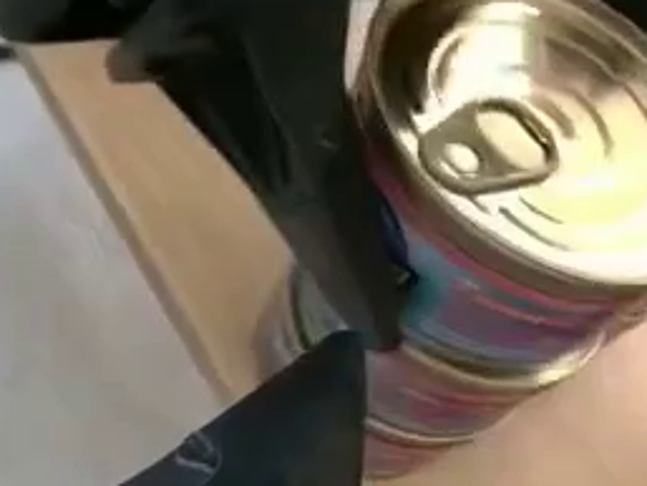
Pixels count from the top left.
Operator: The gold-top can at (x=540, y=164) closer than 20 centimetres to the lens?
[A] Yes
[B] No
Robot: [A] Yes
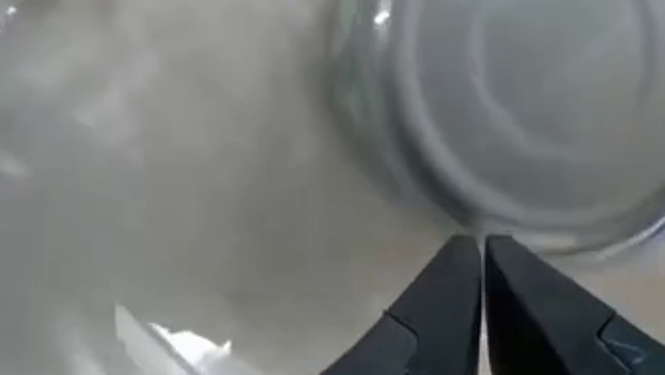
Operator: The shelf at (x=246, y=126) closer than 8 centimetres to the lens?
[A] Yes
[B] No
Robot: [B] No
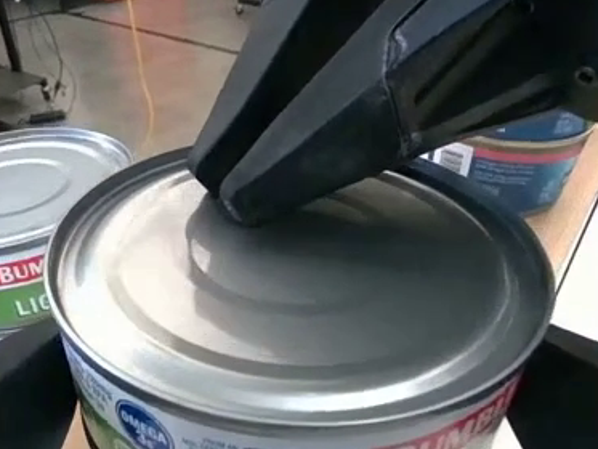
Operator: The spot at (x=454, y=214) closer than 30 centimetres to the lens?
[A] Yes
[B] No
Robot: [A] Yes
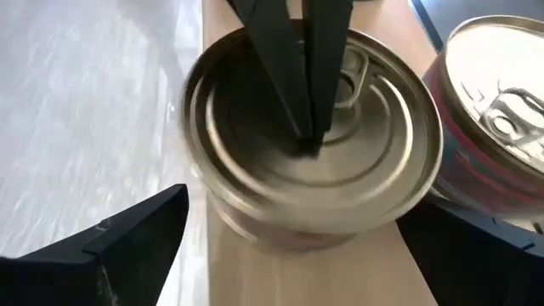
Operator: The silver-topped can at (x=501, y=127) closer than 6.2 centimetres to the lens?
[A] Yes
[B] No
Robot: [B] No
